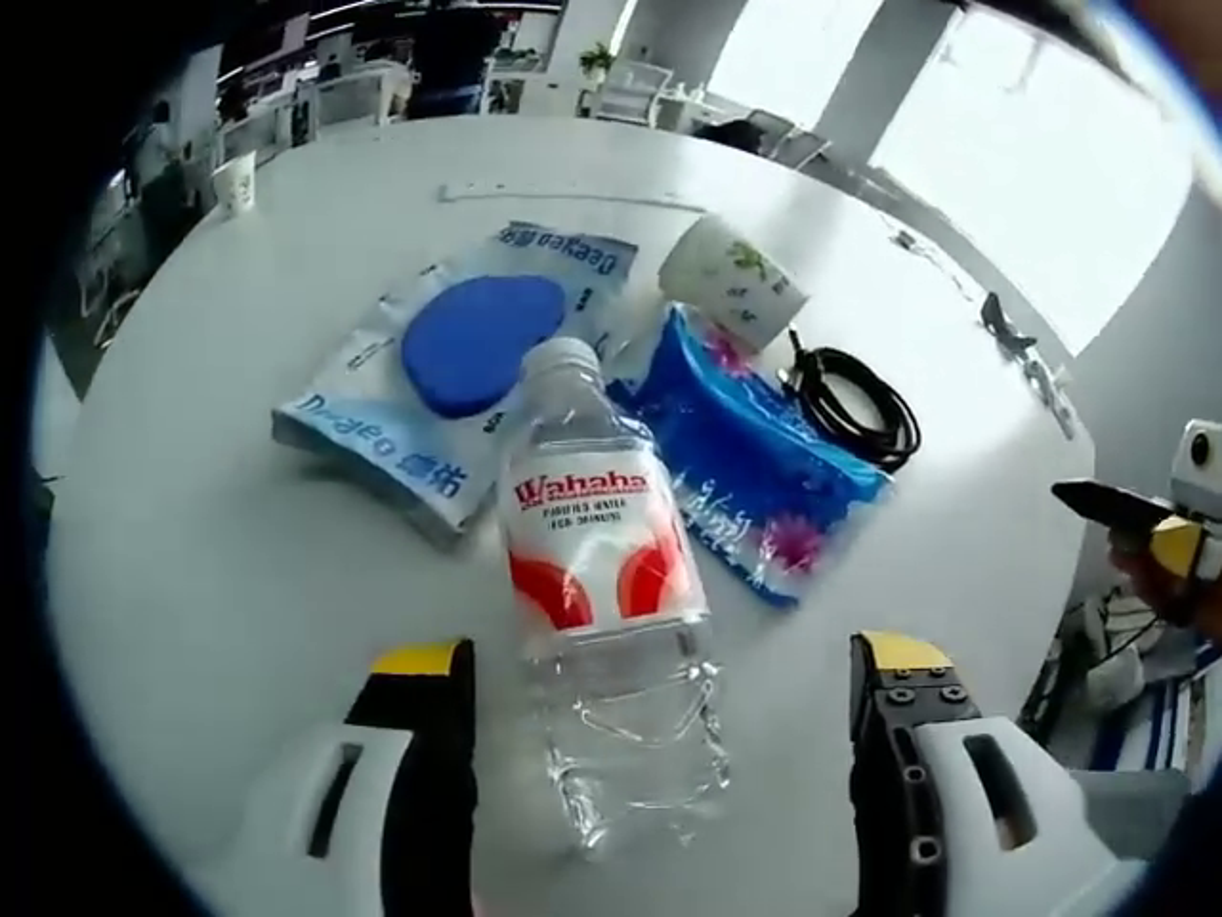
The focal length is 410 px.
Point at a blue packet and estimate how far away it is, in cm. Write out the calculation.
Location: (766, 491)
Edge pixels: (644, 378), (829, 541)
Apparent size = √((829 − 644)² + (541 − 378)²) = 247 px
Real size ≈ 11.6 cm
Distance from the camera = focal length × real size / apparent size = 410 × 11.6 / 247 = 19.3 cm
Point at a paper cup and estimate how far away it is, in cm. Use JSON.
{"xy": [715, 272], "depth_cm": 21.6}
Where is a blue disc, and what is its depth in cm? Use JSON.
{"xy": [468, 339], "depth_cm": 17.9}
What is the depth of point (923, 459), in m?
0.258
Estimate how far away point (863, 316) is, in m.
0.367
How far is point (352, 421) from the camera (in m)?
0.131
